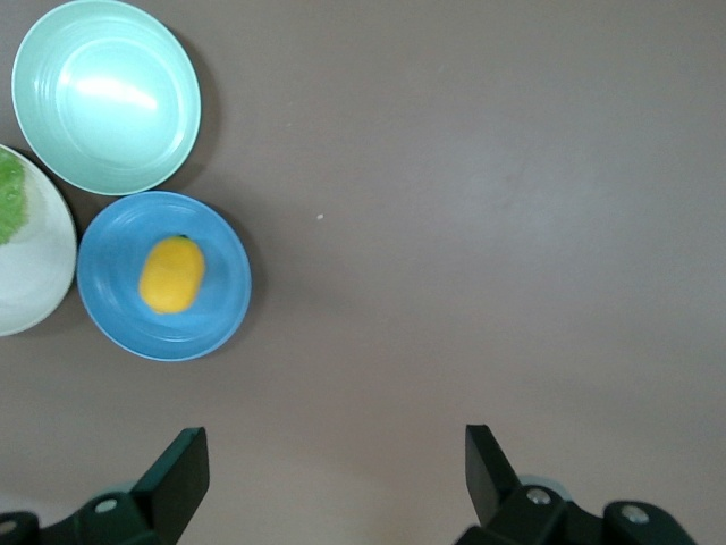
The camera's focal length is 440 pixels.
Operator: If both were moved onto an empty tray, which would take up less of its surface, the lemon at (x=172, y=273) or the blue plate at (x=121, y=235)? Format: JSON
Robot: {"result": "the lemon"}
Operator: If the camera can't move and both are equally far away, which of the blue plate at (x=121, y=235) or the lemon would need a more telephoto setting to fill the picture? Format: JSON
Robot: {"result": "the lemon"}
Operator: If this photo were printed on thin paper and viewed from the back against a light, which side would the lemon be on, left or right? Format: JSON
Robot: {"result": "right"}
